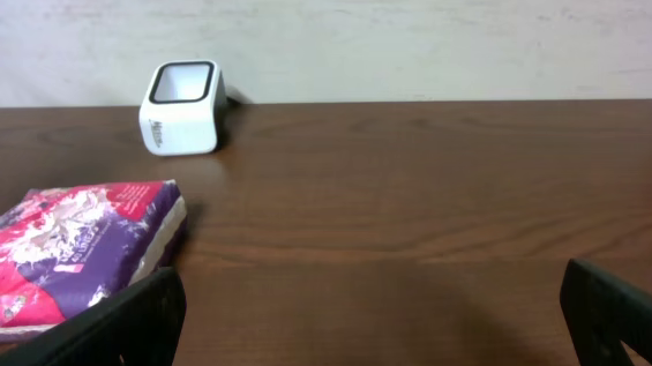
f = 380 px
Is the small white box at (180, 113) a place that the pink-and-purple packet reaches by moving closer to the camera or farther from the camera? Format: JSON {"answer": "farther"}
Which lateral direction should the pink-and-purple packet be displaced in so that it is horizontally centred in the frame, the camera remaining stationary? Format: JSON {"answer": "right"}
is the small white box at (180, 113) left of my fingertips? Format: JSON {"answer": true}
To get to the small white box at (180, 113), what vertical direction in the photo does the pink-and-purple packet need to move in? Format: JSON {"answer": "up"}
